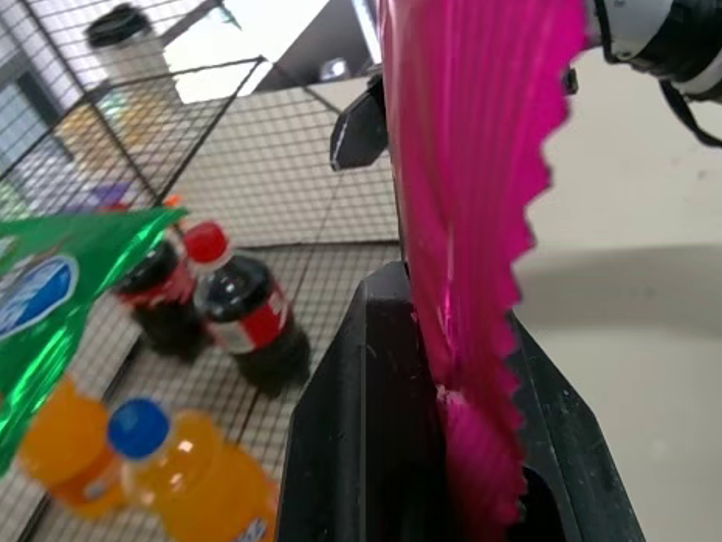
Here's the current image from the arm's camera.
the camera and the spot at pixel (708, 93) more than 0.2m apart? yes
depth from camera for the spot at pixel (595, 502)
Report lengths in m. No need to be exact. 0.06m
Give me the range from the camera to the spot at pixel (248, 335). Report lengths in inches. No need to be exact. 17in
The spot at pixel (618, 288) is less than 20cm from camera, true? no
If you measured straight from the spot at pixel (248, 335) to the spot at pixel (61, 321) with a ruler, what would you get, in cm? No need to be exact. 18cm
